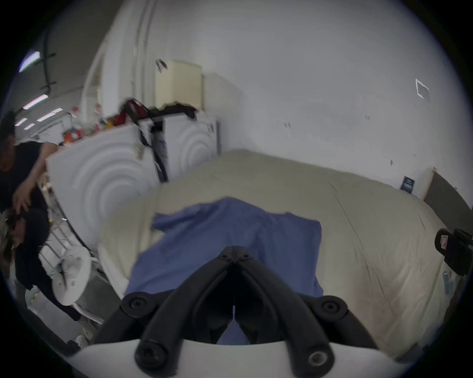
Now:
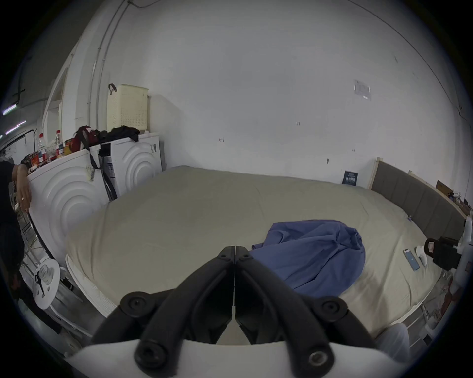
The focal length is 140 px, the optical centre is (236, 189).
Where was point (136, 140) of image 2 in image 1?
[192, 118]
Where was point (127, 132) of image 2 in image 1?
[182, 108]
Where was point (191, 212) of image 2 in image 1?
[271, 206]
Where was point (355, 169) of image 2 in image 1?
[413, 176]
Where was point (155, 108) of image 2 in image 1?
[209, 87]
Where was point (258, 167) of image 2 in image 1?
[324, 160]
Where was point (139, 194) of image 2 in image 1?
[198, 178]
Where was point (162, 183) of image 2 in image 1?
[225, 167]
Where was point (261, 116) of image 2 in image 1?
[330, 105]
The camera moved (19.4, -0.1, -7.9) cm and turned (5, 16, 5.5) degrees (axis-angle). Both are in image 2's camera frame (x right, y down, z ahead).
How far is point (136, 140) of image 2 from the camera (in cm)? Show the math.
Match in image 1: (192, 118)
Lens distortion: too large to triangulate
Estimated depth: about 82.3 cm
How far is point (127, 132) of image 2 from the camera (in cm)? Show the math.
Match in image 1: (182, 108)
Lens distortion: too large to triangulate
Estimated depth: about 76.9 cm
